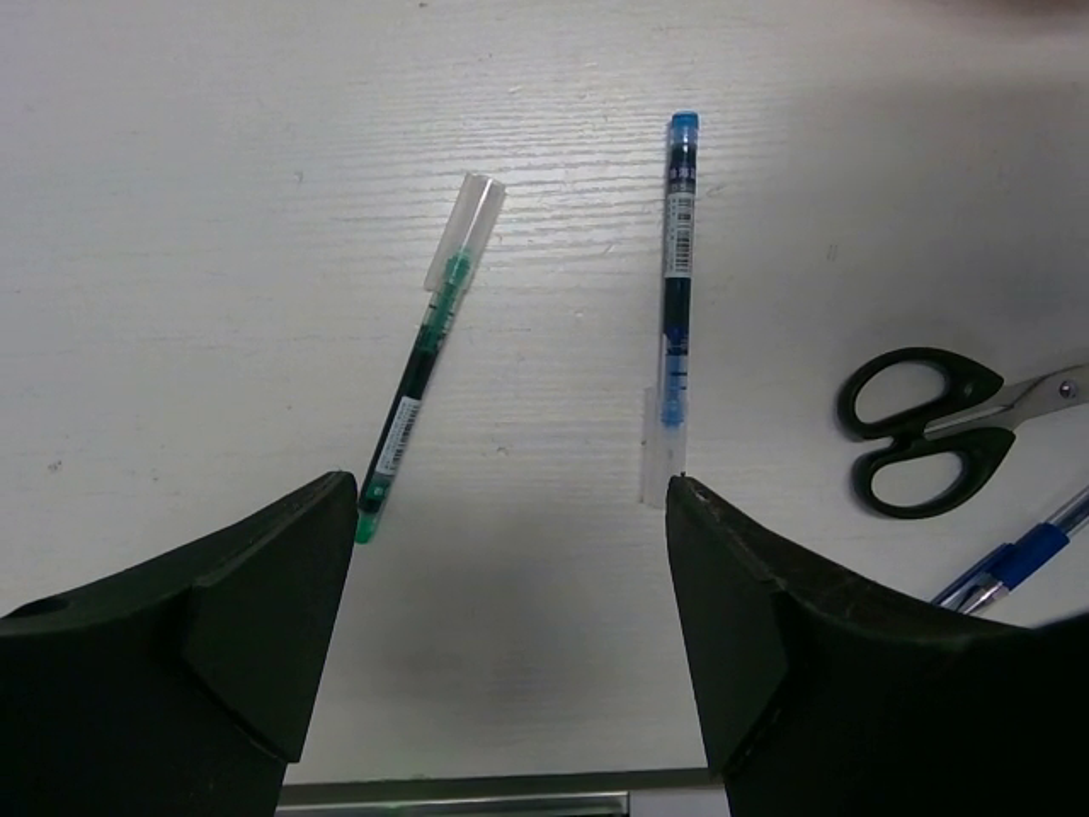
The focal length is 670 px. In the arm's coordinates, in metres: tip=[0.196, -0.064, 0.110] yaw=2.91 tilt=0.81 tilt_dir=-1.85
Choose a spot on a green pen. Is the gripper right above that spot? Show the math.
Green pen: at (426, 366)
Spot straight below the gripper: (507, 438)
Offset right in the picture ≈ -0.029 m
Offset up in the picture ≈ 0.027 m
Picture right, in the arm's axes = (cos(yaw), sin(yaw)) = (cos(2.91), sin(2.91)) = (-0.973, 0.230)
Picture up, in the arm's axes = (-sin(yaw), cos(yaw)) = (-0.230, -0.973)
Move = offset right * picture right + offset up * picture up = -0.029 * (-0.973, 0.230) + 0.027 * (-0.230, -0.973) = (0.022, -0.033) m
Target = tip + move = (0.196, -0.064) + (0.022, -0.033) = (0.218, -0.097) m
Length of the move = sqrt(0.022^2 + (-0.033)^2) = 0.040 m
Lined up (within 0.02 m)? 0.040 >= 0.02, so no
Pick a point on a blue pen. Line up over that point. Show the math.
Blue pen: at (678, 281)
Spot straight below the gripper: (507, 438)
Offset right in the picture ≈ 0.062 m
Offset up in the picture ≈ 0.057 m
Picture right, in the arm's axes = (cos(yaw), sin(yaw)) = (cos(2.91), sin(2.91)) = (-0.973, 0.230)
Picture up, in the arm's axes = (-sin(yaw), cos(yaw)) = (-0.230, -0.973)
Move = offset right * picture right + offset up * picture up = 0.062 * (-0.973, 0.230) + 0.057 * (-0.230, -0.973) = (-0.073, -0.041) m
Target = tip + move = (0.196, -0.064) + (-0.073, -0.041) = (0.123, -0.105) m
Length of the move = sqrt((-0.073)^2 + (-0.041)^2) = 0.084 m
Already lined up (within 0.02 m)? 0.084 >= 0.02, so no
